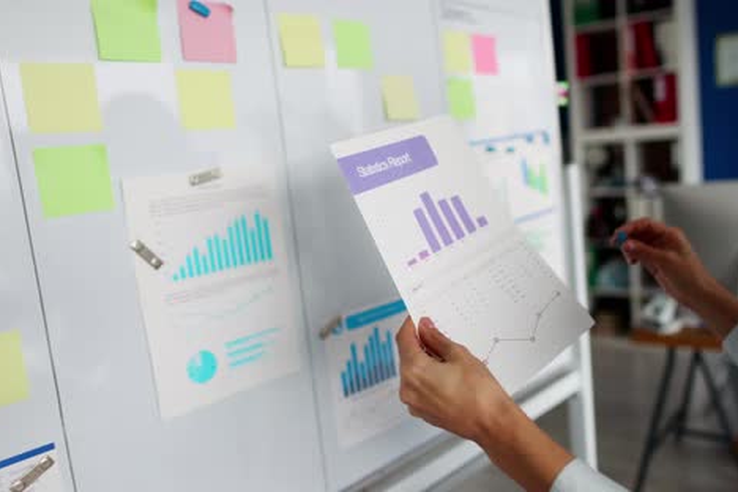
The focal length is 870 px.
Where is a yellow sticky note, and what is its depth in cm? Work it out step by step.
Pixel: (60, 96)
Edge pixels: (21, 73), (100, 122)
Size in pixels = sqrt((100 - 21)^2 + (122 - 73)^2) = 93 px
Physical size ≈ 8.8 cm
Depth = focal length * physical size / size in pixels = 870 * 8.8 / 93 = 82.3 cm
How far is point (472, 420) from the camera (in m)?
0.832
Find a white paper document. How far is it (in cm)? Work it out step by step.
Pixel: (459, 249)
Edge pixels: (371, 136), (547, 360)
Size in pixels = sqrt((547 - 371)^2 + (360 - 136)^2) = 285 px
Physical size ≈ 31.5 cm
Depth = focal length * physical size / size in pixels = 870 * 31.5 / 285 = 96.2 cm
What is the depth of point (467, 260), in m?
0.967
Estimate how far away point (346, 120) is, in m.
1.056
